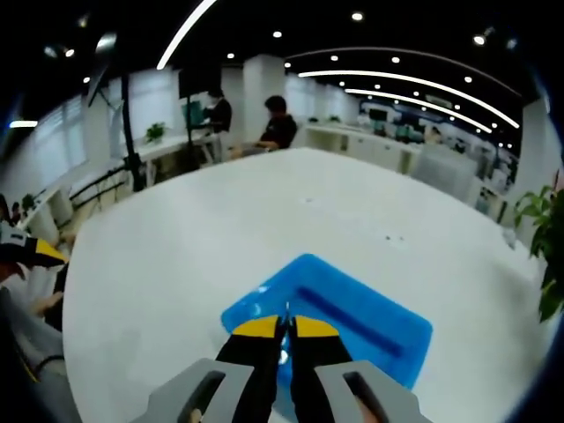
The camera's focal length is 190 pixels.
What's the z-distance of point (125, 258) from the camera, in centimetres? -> Approximately 25.1 centimetres
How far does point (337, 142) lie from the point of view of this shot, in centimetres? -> Approximately 328.9 centimetres
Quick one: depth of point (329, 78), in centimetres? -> Approximately 401.7 centimetres
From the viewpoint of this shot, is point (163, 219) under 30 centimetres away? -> No
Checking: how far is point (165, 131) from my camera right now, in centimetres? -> Approximately 231.6 centimetres
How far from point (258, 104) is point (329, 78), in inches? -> Approximately 108.5 inches
